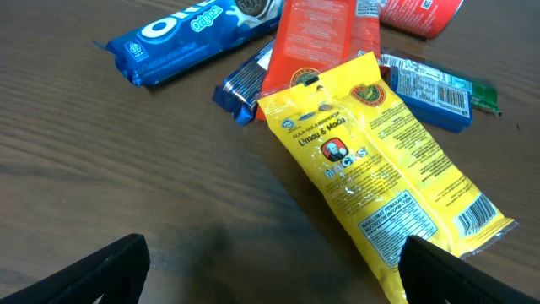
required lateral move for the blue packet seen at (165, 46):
Left
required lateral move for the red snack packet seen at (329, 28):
Right
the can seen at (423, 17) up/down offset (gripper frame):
Up by 7.4 cm
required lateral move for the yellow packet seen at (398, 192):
Right
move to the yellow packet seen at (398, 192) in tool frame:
Right by 8.3 cm, down by 2.9 cm and forward by 7.7 cm
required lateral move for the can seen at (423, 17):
Right
